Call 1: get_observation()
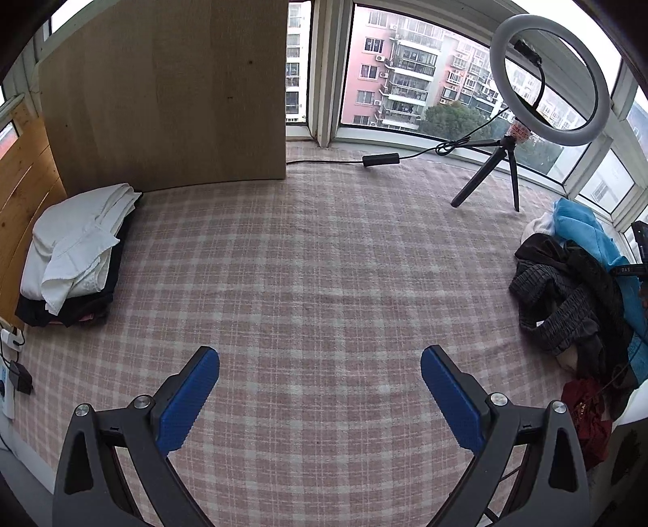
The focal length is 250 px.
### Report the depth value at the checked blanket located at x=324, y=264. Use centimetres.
32.2 cm

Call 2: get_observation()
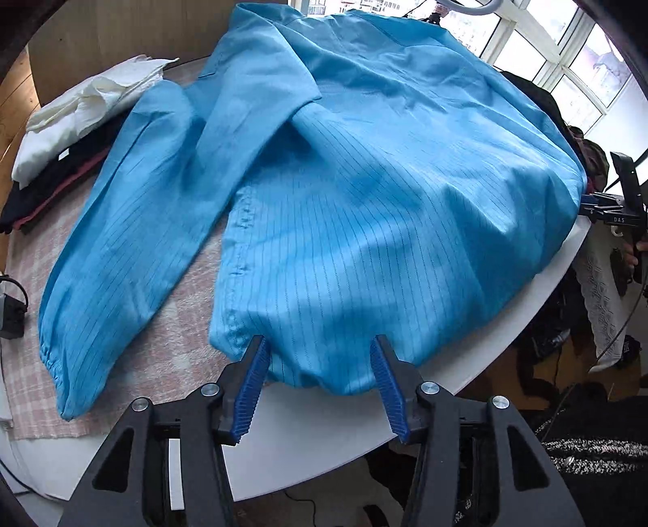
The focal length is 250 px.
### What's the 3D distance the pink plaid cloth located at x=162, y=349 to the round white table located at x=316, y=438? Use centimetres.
12.6 cm

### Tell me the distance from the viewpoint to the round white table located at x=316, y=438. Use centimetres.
14.3 cm

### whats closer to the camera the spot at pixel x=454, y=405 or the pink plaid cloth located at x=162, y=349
The spot at pixel x=454, y=405

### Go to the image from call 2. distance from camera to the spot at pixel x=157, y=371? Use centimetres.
14.2 cm

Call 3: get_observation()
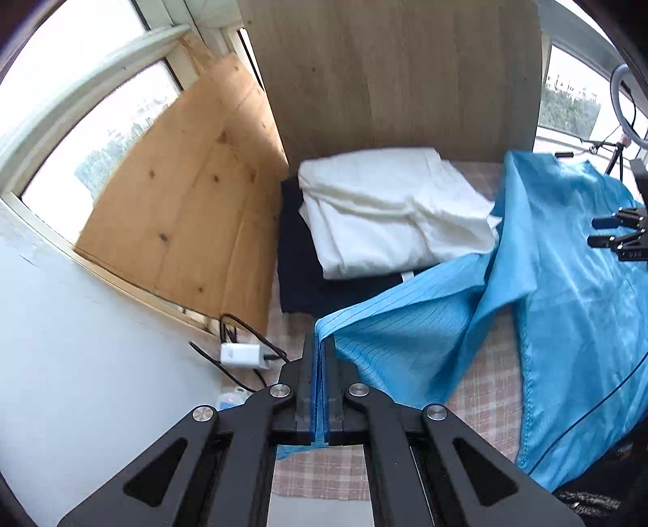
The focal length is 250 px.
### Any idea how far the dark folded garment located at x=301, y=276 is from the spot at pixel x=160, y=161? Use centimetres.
24.9 cm

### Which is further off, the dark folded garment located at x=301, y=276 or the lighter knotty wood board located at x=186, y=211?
The dark folded garment

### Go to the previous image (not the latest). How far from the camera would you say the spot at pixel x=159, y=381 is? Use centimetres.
14.0 cm

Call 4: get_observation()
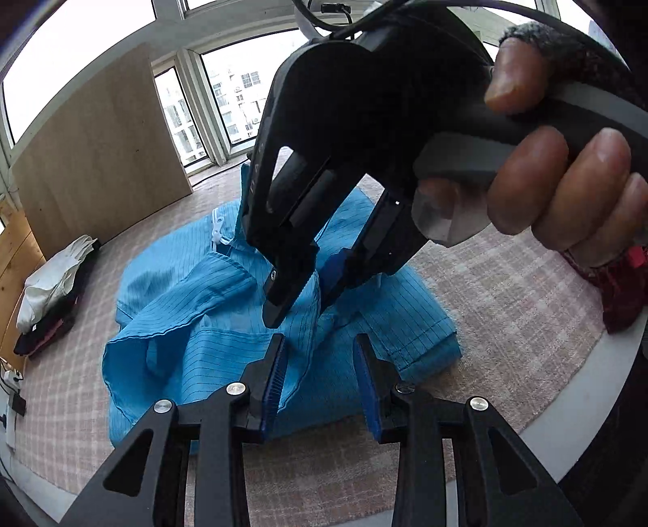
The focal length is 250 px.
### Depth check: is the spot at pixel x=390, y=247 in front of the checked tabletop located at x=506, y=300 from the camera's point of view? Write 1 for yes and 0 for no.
1

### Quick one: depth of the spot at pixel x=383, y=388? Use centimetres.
7.8 cm

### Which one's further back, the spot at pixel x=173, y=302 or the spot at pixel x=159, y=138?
The spot at pixel x=159, y=138

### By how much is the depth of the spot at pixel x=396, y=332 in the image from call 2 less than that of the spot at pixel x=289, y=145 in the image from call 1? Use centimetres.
33.7 cm

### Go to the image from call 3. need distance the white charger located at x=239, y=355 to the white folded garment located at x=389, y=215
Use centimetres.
28.5 cm

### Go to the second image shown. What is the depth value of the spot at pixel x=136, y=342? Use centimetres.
14.6 cm

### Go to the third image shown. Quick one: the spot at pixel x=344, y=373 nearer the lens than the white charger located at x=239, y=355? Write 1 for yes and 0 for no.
1

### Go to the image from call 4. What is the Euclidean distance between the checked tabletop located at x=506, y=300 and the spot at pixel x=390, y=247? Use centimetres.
13.5 cm

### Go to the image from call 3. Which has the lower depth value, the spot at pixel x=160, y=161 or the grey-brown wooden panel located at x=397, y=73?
The spot at pixel x=160, y=161

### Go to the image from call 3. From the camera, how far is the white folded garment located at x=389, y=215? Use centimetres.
33.4 cm

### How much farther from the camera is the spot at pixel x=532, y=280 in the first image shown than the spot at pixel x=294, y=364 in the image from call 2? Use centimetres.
16.5 cm

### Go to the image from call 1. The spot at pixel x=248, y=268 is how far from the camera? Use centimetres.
31.2 cm

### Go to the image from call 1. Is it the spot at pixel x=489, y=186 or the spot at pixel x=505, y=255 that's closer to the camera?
The spot at pixel x=505, y=255

